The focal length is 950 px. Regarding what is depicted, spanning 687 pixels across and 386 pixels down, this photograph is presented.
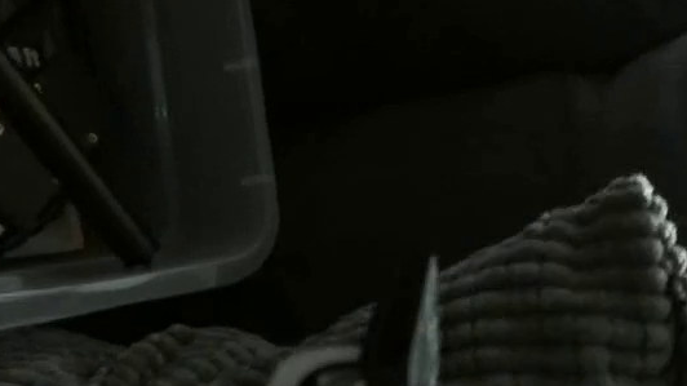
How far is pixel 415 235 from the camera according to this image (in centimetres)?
49.6

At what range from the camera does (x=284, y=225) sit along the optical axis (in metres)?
0.531

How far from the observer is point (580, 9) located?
1.606ft

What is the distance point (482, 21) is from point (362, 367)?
16.24 inches

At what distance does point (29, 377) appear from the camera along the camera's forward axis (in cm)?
40.5

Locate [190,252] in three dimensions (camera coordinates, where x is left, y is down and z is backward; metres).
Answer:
(0.073, 0.029, -0.489)

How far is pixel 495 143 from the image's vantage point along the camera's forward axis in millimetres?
506

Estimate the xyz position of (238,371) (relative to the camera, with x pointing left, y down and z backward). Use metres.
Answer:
(0.041, 0.073, -0.400)

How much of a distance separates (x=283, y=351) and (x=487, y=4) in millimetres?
216

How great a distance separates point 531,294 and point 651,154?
157 millimetres

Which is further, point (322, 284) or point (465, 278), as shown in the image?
point (322, 284)

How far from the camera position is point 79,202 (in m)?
0.474

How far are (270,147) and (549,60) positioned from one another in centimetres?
15.9

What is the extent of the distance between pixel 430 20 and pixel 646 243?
236mm

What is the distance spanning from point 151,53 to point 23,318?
0.192 meters

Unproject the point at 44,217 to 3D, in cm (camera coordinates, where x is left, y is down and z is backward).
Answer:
(15.3, 1.3, -53.2)

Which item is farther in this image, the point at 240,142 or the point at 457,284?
the point at 240,142

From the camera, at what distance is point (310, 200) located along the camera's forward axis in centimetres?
53.7

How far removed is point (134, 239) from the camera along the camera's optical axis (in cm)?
47.7

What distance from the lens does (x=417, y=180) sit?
51.5cm
